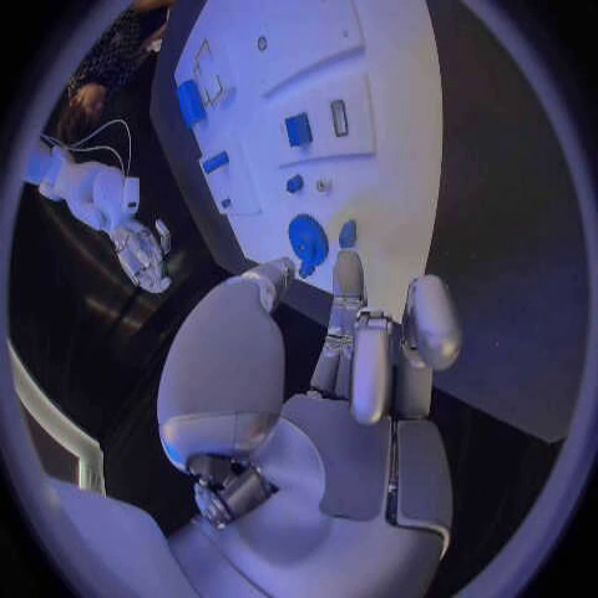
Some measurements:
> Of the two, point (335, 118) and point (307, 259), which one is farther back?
Point (307, 259).
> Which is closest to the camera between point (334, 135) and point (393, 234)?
Point (334, 135).
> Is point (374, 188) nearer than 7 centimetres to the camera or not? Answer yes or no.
No.
